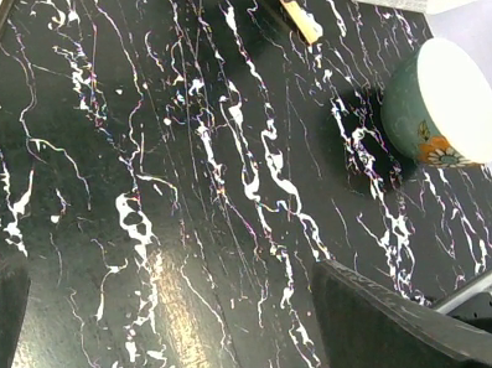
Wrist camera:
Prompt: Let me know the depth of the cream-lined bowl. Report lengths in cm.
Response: The depth is 52.7 cm.

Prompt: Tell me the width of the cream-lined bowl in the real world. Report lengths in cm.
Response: Close to 14.7 cm.

